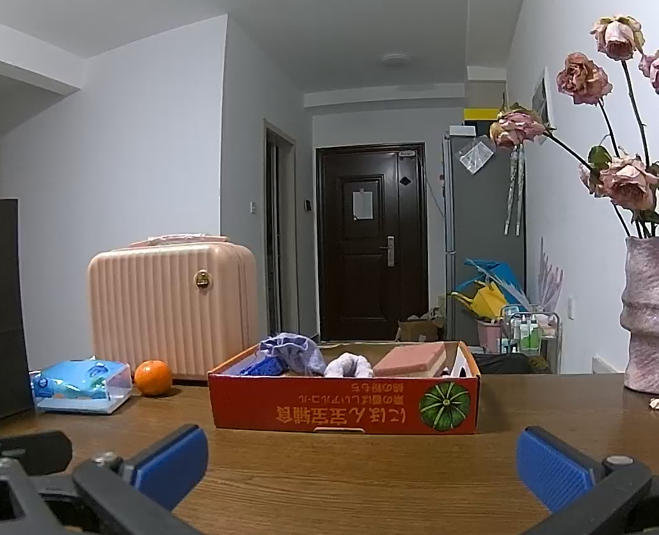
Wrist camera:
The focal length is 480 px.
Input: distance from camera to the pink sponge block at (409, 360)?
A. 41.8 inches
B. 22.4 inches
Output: B
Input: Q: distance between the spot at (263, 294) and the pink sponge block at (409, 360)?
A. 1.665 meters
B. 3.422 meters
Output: B
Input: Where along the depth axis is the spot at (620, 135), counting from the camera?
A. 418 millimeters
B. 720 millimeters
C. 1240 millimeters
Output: C
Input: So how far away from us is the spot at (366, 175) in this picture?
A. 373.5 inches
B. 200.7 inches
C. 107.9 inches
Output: B
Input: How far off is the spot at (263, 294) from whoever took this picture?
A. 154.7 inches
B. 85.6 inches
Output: A
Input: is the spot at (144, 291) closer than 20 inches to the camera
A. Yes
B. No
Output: B
